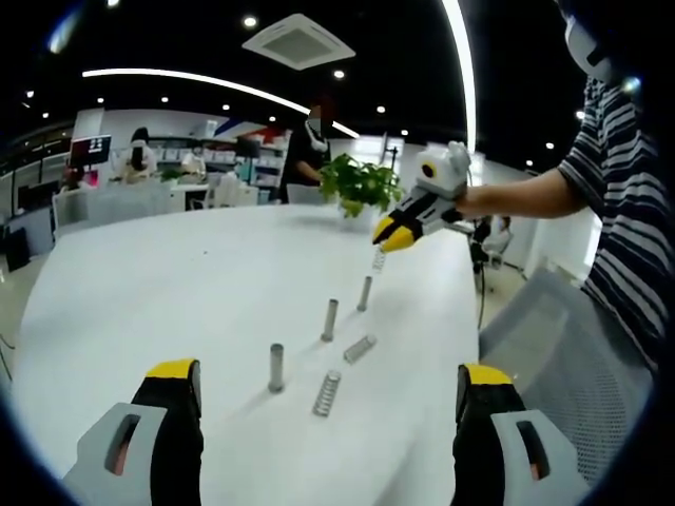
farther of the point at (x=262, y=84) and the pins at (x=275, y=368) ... the point at (x=262, y=84)
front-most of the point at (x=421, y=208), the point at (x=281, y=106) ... the point at (x=421, y=208)
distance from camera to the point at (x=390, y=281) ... 0.5 m
